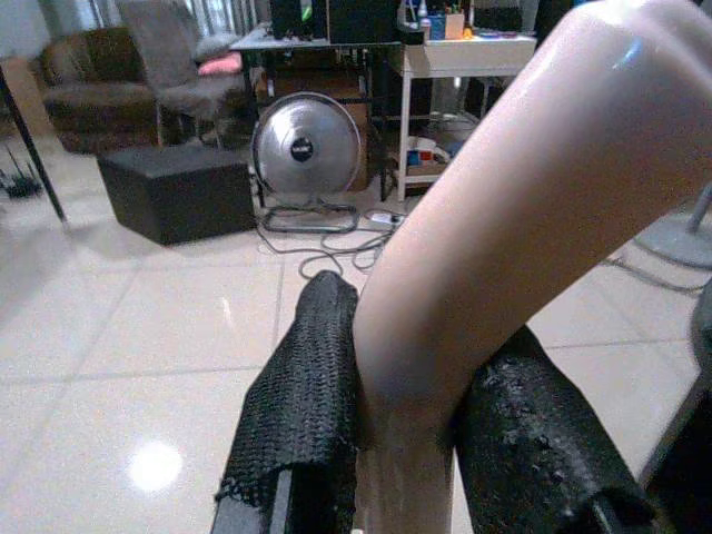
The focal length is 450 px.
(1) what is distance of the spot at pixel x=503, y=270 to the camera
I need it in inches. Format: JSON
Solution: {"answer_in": 2.3}
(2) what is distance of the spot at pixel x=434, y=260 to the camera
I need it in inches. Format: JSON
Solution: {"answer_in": 2.5}
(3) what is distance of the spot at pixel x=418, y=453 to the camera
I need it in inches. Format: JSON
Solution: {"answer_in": 2.9}
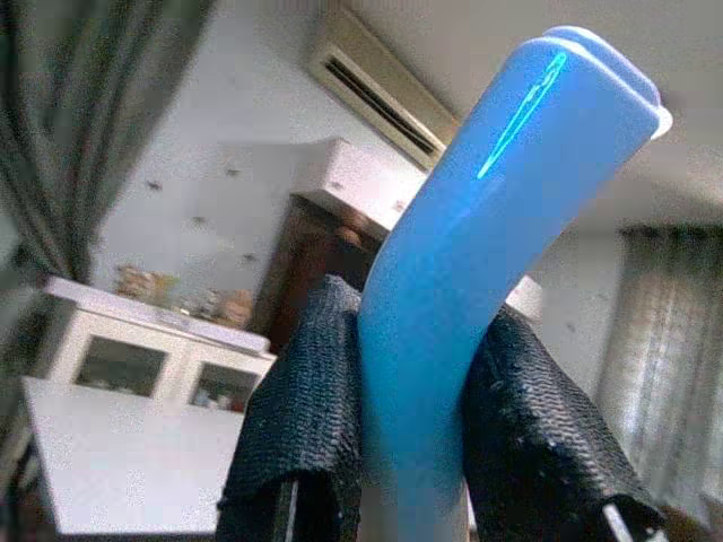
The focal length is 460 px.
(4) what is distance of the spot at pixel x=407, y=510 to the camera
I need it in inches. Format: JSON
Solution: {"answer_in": 2.9}
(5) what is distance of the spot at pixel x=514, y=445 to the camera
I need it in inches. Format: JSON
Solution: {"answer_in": 2.4}
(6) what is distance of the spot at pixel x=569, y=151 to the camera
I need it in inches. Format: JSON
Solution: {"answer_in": 2.7}
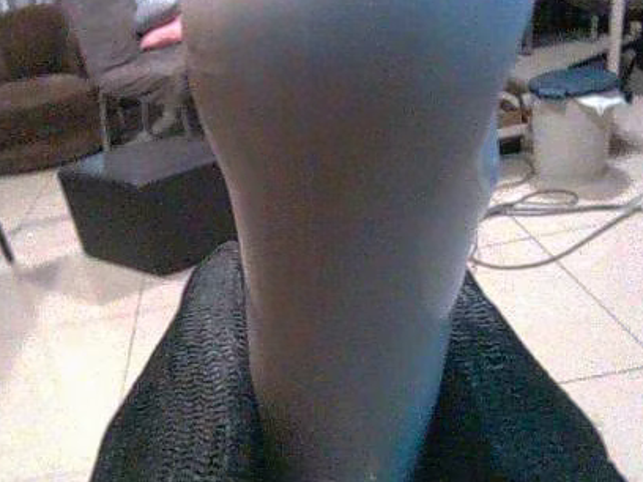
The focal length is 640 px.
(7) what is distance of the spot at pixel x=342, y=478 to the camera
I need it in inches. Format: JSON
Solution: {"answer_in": 2.5}
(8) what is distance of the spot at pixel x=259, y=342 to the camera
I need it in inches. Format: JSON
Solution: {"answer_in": 2.4}
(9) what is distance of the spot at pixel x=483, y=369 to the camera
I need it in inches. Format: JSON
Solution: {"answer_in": 2.6}
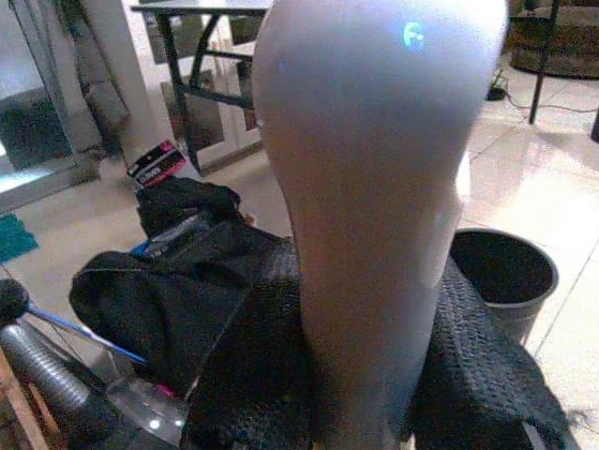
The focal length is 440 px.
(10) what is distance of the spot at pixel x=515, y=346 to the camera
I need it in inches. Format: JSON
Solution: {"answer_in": 2.5}
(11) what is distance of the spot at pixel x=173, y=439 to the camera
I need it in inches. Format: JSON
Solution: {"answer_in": 22.7}
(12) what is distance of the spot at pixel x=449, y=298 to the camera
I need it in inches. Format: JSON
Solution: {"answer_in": 2.6}
